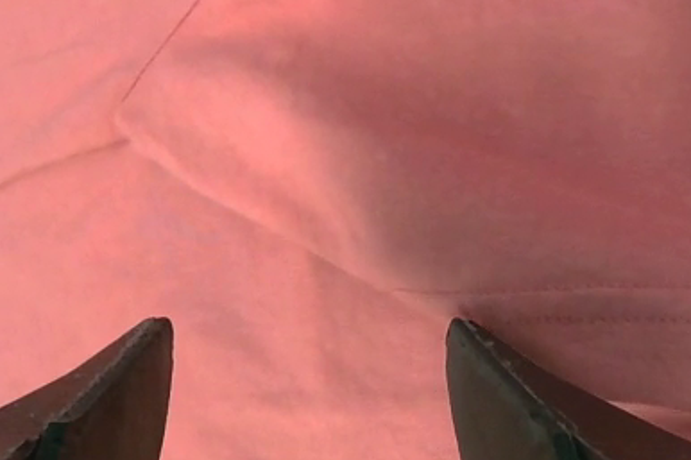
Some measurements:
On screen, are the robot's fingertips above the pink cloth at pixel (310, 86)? No.
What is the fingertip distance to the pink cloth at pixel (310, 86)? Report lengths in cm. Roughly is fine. 8 centimeters, roughly.
